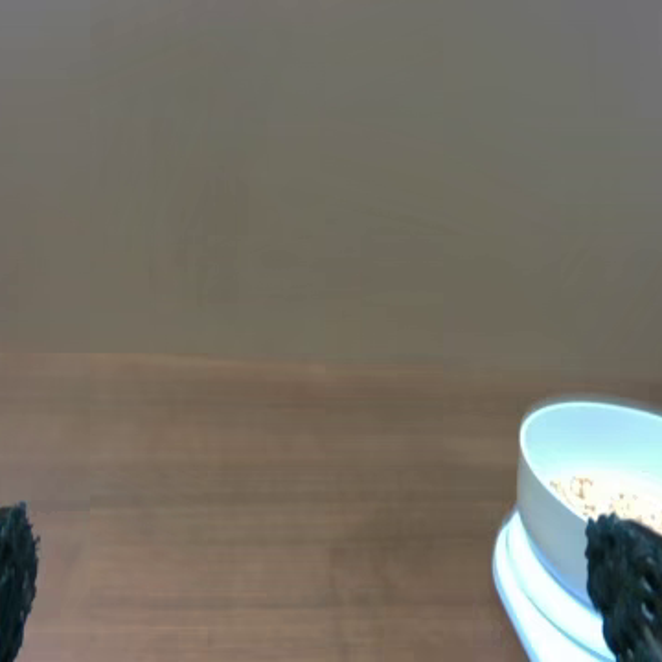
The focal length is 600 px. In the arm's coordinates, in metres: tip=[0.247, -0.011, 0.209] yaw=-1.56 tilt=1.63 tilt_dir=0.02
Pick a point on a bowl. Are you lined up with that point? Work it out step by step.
Bowl: pixel (602, 440)
Spot straight below the gripper: below the picture
Gap right in the picture ~ 0.211 m
Gap up in the picture ~ 0.285 m
Picture right, in the arm's axes = (cos(yaw), sin(yaw)) = (cos(-1.56), sin(-1.56)) = (0.011, -1.000)
Picture up, in the arm's axes = (-sin(yaw), cos(yaw)) = (1.000, 0.011)
Move = gap right * picture right + gap up * picture up = 0.211 * (0.011, -1.000) + 0.285 * (1.000, 0.011) = (0.287, -0.208) m
New position = tip + move = (0.247, -0.011) + (0.287, -0.208) = (0.534, -0.219) m
Length of the move = sqrt(0.287**2 + (-0.208)**2) = 0.354 m
Lined up (within 0.02 m)? 0.354 >= 0.02, so no
